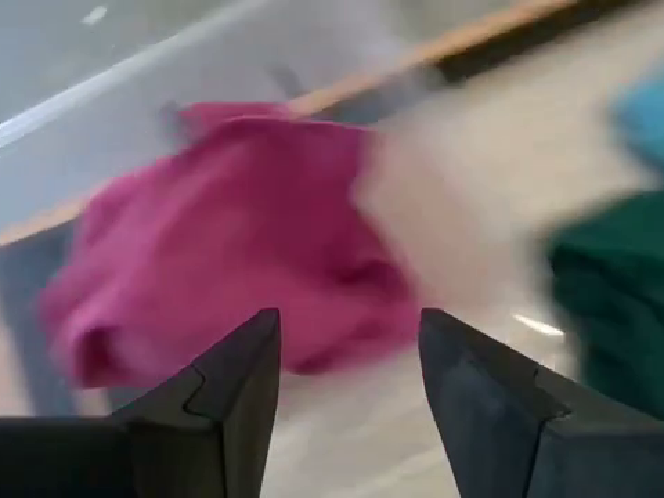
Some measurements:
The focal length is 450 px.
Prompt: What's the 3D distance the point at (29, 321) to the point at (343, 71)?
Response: Close to 0.315 m.

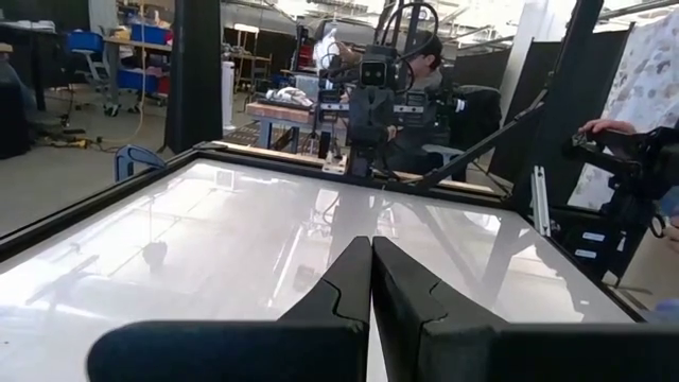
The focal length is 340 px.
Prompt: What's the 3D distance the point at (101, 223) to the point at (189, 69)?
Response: Close to 3.359 m.

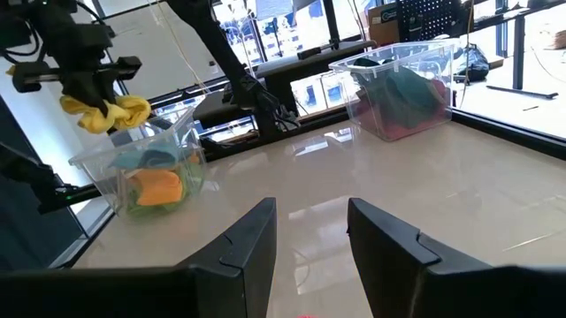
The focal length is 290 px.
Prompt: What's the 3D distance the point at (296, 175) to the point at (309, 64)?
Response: Close to 0.636 m.

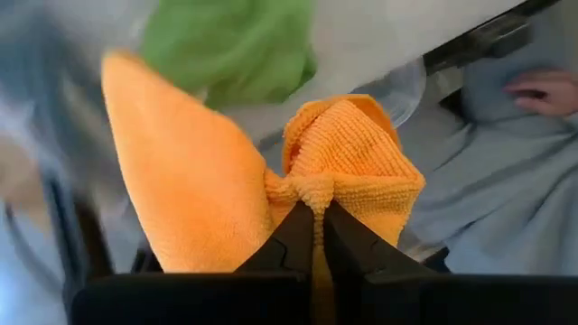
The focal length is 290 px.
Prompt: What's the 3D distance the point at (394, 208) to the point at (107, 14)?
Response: Close to 0.325 m.

